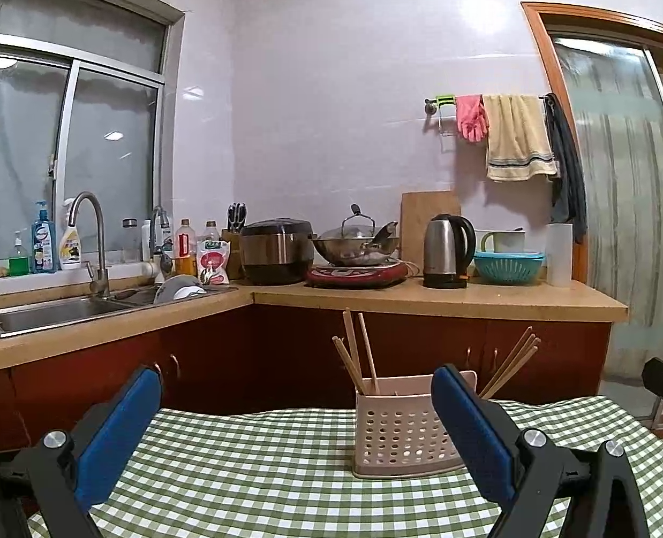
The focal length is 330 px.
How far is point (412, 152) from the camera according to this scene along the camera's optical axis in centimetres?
134.4

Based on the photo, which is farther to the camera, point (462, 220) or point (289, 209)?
point (289, 209)

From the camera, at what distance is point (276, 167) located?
1644mm

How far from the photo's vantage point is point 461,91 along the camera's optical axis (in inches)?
47.63

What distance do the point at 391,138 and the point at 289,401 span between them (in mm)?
1154

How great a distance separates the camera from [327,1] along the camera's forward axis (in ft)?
4.634

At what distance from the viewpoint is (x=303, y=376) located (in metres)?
1.008

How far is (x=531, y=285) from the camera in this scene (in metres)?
0.986

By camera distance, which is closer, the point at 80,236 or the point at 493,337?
the point at 493,337

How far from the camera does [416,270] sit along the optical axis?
4.262 feet

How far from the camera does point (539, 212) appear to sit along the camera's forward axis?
1.129 metres

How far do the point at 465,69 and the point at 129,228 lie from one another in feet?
5.477

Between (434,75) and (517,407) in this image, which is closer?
(517,407)

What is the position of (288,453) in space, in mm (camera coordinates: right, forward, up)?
(-64, 483, -306)

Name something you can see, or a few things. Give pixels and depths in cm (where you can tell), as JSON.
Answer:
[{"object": "green checked cloth", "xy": [297, 520], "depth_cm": 32.6}, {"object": "pale perforated utensil caddy", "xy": [399, 432], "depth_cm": 40.5}, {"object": "sink", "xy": [51, 313]}]

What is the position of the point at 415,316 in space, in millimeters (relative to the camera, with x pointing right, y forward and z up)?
(222, 841, -124)

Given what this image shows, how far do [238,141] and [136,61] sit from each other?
2.573ft

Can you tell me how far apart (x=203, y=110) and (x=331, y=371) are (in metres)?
1.466
